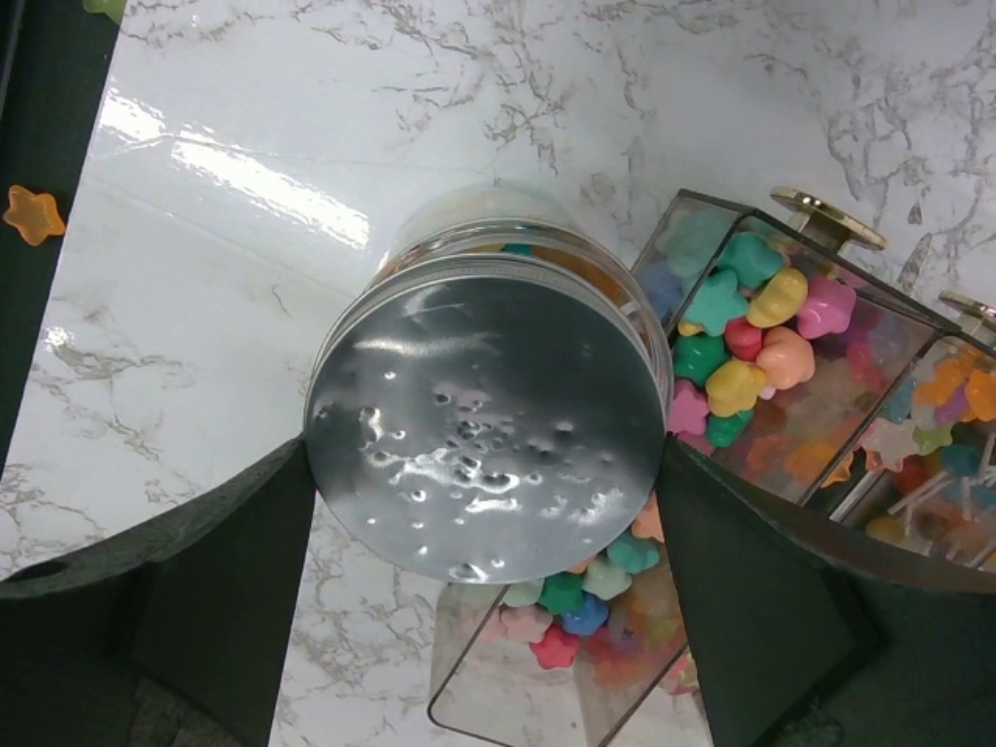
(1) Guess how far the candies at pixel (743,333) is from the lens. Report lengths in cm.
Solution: Around 22.7 centimetres
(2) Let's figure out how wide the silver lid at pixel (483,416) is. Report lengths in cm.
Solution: Around 7.7 centimetres
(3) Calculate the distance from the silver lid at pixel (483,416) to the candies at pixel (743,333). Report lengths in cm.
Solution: Around 13.8 centimetres
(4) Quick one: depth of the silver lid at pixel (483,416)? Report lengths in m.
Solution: Around 0.131 metres
